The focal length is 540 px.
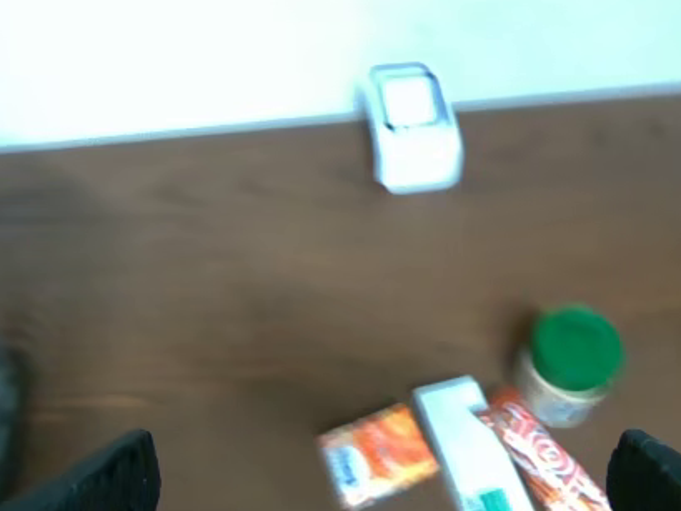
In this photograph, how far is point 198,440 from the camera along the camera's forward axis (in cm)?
43.4

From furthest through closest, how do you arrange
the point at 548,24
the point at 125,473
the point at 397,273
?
1. the point at 548,24
2. the point at 397,273
3. the point at 125,473

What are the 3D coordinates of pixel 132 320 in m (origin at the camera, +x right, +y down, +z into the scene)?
(-0.188, 0.059, 0.505)

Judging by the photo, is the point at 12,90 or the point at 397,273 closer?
the point at 397,273

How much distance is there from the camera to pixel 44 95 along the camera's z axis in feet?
2.04

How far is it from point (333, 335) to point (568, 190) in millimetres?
331

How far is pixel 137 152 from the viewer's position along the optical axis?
2.140ft

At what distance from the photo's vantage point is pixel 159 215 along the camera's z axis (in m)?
0.59

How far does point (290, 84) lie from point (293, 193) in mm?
144

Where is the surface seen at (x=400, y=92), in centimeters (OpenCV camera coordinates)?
(6.7, -17.9, 59.7)

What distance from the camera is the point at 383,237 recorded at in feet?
1.86

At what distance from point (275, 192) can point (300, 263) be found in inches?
4.17

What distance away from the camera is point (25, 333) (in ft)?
1.63

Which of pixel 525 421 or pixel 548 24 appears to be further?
pixel 548 24

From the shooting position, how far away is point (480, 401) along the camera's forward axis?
42.5 centimetres

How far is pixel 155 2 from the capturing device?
0.56 m

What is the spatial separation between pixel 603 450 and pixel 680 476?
0.41 metres

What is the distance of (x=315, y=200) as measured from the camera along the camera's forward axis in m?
0.60

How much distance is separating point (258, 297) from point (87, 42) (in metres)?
0.33

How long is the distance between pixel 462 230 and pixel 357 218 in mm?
113

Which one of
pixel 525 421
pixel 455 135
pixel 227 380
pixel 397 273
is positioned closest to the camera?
pixel 525 421

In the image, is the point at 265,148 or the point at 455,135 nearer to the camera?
the point at 455,135

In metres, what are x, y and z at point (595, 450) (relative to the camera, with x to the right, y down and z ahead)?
(0.208, 0.159, 0.421)
